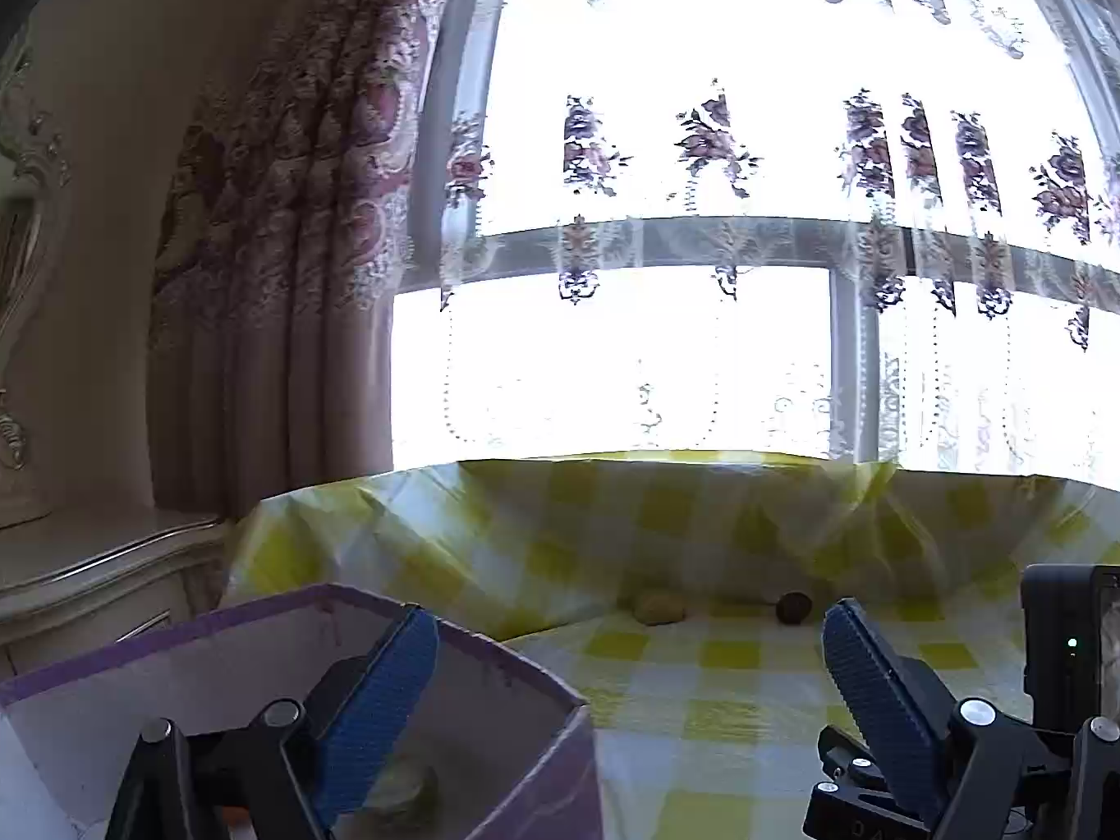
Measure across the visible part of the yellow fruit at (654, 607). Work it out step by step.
Real size ≈ 6.3 cm
Endpoints: (631, 607), (687, 607)
Apparent size = 687 - 631 = 56 px
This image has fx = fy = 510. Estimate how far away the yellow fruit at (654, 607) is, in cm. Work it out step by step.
Distance from the camera = focal length × real size / apparent size = 510 × 6.3 / 56 = 57.4 cm
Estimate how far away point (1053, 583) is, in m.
0.106
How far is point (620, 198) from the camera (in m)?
0.641
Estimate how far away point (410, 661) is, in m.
0.095
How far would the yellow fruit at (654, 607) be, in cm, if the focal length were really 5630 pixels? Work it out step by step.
Distance from the camera = focal length × real size / apparent size = 5630 × 6.3 / 56 = 633.4 cm
